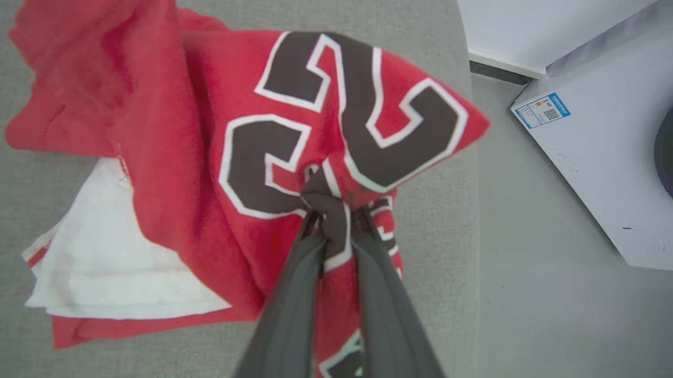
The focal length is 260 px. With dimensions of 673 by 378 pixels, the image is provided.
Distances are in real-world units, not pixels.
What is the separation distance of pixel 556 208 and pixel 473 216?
0.88 m

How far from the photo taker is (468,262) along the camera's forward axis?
0.641 ft

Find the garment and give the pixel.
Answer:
[174, 132]

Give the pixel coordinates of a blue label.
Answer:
[543,111]

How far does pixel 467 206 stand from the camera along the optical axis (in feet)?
0.66

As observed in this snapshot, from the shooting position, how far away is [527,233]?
0.78m

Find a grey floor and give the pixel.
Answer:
(525, 293)

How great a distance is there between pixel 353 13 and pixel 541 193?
0.90 m

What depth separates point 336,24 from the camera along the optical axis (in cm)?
19.5

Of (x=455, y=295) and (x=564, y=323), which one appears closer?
(x=455, y=295)

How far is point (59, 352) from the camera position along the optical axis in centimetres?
12.5

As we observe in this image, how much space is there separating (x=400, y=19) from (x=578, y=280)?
3.451 feet

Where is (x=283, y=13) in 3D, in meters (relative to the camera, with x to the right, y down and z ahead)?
(-0.037, -0.125, 0.183)

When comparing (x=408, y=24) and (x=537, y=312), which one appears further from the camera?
(x=537, y=312)

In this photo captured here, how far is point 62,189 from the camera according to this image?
0.430 ft

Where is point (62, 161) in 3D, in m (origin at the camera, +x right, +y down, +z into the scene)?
(-0.148, -0.013, 0.133)

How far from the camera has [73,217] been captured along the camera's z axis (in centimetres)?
13.0

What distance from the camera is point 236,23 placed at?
0.564 feet

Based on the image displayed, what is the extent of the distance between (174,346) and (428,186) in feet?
0.63

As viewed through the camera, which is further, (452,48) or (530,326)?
(530,326)
